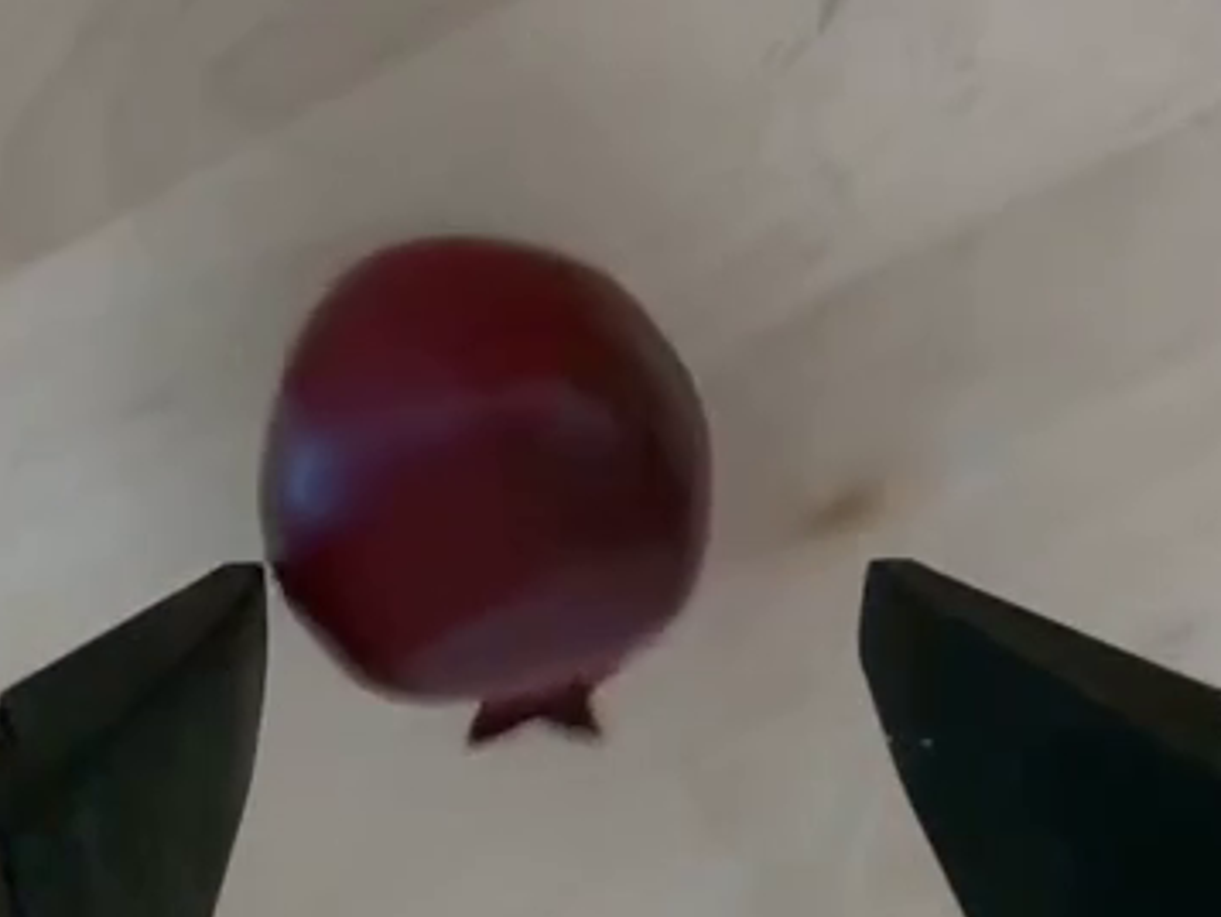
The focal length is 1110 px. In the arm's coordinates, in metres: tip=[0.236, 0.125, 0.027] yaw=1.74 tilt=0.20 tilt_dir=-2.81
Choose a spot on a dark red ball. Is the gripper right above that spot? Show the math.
Dark red ball: pixel (490, 467)
Going straight down, the gripper lands at: (558, 606)
Error right in the picture: about -0.008 m
Error up in the picture: about 0.014 m
Picture right, in the arm's axes = (cos(yaw), sin(yaw)) = (cos(1.74), sin(1.74)) = (-0.168, 0.986)
Picture up, in the arm's axes = (-sin(yaw), cos(yaw)) = (-0.986, -0.168)
Move = error right * picture right + error up * picture up = -0.008 * (-0.168, 0.986) + 0.014 * (-0.986, -0.168) = (-0.012, -0.010) m
Target = tip + move = (0.236, 0.125) + (-0.012, -0.010) = (0.224, 0.115) m
Distance to move = sqrt((-0.012)^2 + (-0.010)^2) = 0.016 m
Lined up (within 0.02 m)? 0.016 < 0.02, so yes
